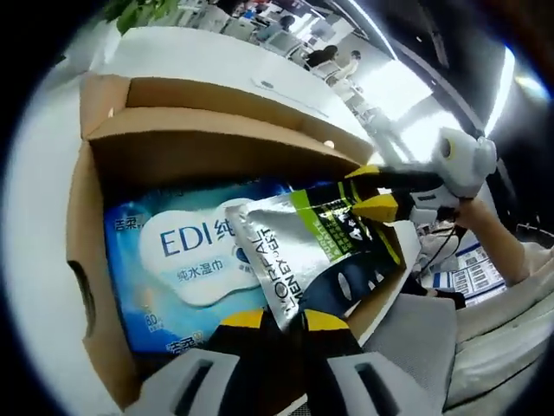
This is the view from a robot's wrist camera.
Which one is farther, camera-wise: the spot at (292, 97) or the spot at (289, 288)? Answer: The spot at (292, 97)
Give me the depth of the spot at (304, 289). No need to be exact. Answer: About 13 cm
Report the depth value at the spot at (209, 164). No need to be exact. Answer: About 12 cm
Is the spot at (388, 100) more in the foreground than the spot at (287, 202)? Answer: No
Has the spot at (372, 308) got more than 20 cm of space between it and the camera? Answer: No
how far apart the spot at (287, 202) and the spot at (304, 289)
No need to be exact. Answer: About 8 cm
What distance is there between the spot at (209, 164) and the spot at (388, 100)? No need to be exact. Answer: About 492 cm
